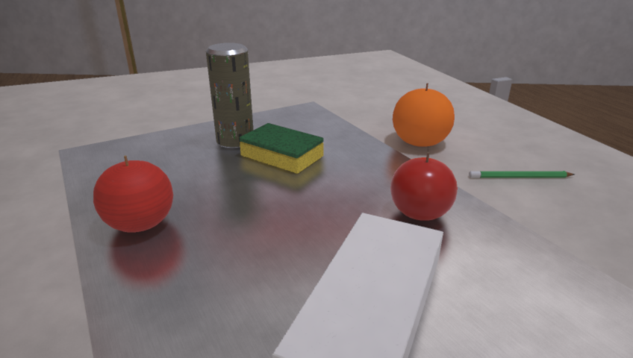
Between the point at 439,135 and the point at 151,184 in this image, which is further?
the point at 439,135

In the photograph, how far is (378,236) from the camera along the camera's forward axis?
0.39 meters

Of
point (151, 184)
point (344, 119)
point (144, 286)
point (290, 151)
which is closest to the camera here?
point (144, 286)

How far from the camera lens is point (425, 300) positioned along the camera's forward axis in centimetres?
36.5

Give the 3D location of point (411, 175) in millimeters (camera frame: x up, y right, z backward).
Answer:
(3, 93, -439)

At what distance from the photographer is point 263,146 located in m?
0.57

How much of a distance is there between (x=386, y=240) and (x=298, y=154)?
197 millimetres

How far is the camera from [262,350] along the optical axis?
1.058ft

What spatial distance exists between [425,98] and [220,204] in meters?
0.30

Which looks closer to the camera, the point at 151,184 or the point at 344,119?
the point at 151,184

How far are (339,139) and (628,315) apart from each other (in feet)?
1.30

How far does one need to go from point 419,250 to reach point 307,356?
0.457 feet

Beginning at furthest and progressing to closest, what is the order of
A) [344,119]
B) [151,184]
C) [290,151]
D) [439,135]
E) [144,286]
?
[344,119] → [439,135] → [290,151] → [151,184] → [144,286]

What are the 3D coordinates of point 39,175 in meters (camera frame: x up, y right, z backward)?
(0.004, -0.341, -0.552)

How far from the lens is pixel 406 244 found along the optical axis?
1.245 feet

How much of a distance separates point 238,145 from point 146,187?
0.21m

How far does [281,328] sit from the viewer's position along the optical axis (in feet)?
1.12

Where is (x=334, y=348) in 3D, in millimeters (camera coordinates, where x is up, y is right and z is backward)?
(-108, 11, -285)

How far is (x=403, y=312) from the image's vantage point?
0.31 m

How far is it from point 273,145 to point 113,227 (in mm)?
215

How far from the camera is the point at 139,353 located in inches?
12.62

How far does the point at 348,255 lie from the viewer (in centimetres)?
36.6

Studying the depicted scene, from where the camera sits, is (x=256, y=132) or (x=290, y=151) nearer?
(x=290, y=151)
